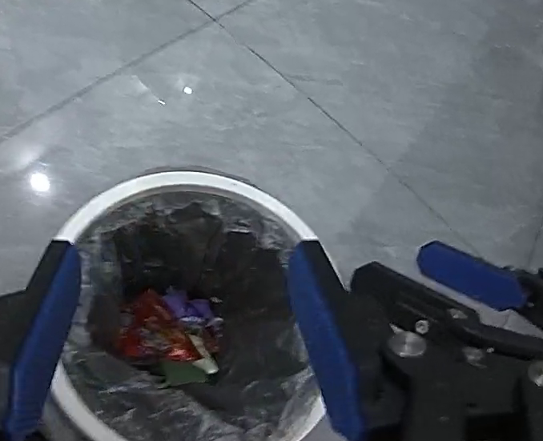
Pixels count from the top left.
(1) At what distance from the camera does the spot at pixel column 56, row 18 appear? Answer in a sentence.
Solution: The spot at pixel column 56, row 18 has a depth from the camera of 76.2 cm.
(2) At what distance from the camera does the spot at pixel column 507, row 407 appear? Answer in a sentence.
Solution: The spot at pixel column 507, row 407 has a depth from the camera of 7.6 cm.
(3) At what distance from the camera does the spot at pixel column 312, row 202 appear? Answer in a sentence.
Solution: The spot at pixel column 312, row 202 has a depth from the camera of 77.9 cm.
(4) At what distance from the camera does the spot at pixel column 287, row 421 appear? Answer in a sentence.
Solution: The spot at pixel column 287, row 421 has a depth from the camera of 34.2 cm.
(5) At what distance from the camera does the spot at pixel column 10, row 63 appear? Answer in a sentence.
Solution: The spot at pixel column 10, row 63 has a depth from the camera of 69.1 cm.
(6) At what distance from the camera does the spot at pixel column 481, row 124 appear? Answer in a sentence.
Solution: The spot at pixel column 481, row 124 has a depth from the camera of 104.6 cm.
